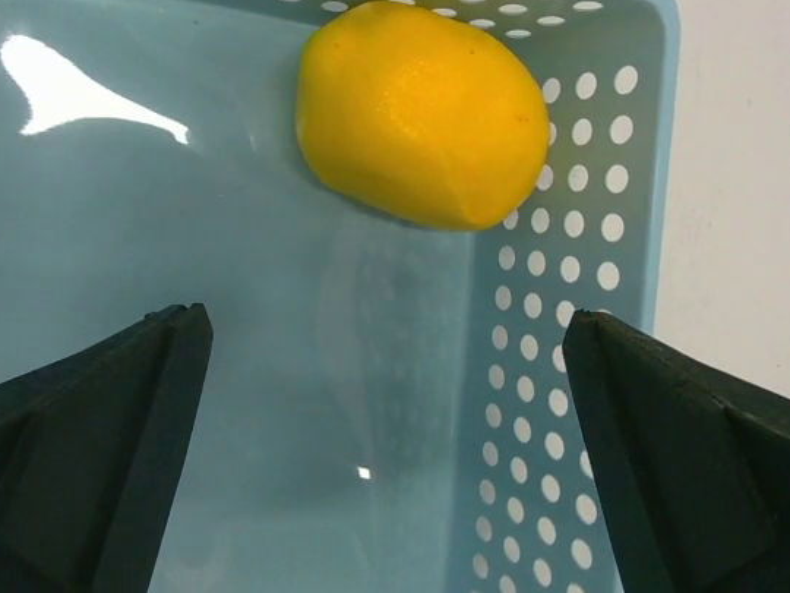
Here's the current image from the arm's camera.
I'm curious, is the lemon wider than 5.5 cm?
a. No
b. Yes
b. Yes
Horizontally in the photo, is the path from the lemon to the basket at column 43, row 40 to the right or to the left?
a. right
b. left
b. left
